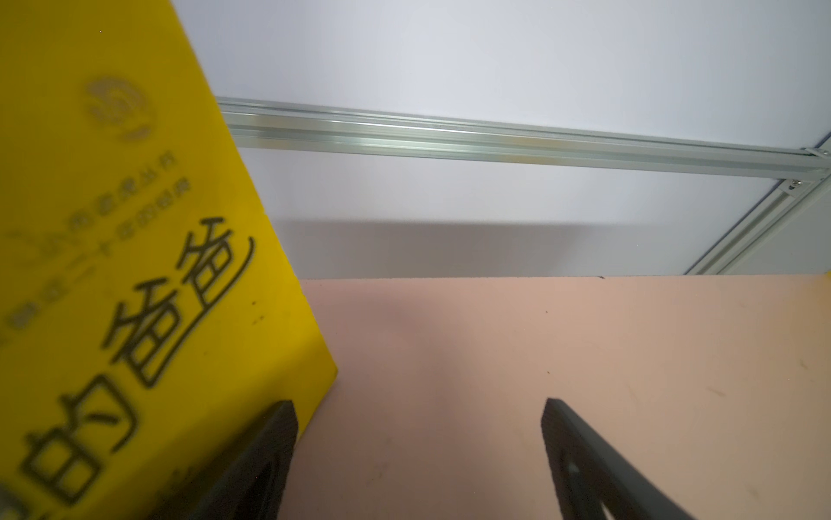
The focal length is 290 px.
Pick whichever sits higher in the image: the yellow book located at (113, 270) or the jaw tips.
the yellow book located at (113, 270)
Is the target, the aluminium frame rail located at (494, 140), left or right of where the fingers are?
right
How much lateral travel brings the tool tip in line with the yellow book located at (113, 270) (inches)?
left: 2.1
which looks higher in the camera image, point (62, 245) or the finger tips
point (62, 245)
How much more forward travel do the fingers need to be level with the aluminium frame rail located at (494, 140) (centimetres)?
26.3
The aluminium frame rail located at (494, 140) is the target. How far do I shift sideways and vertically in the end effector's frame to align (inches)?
right: 3.3; up: 1.8
